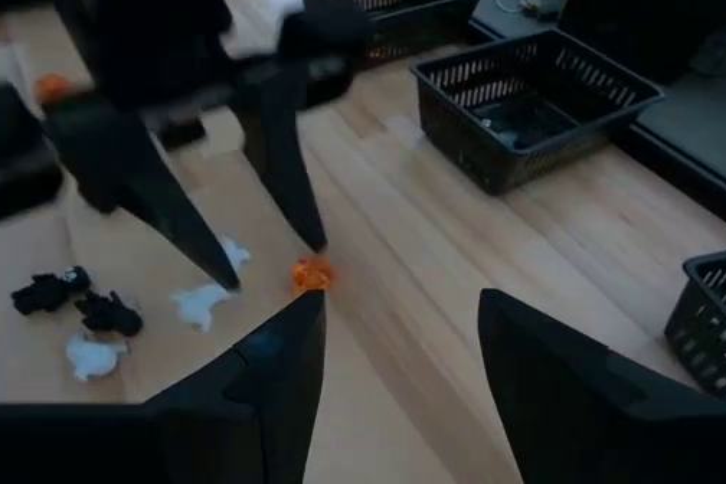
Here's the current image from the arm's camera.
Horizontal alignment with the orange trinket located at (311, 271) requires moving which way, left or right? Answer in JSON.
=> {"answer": "left"}
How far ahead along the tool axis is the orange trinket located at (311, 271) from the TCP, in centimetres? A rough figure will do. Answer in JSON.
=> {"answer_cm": 15}
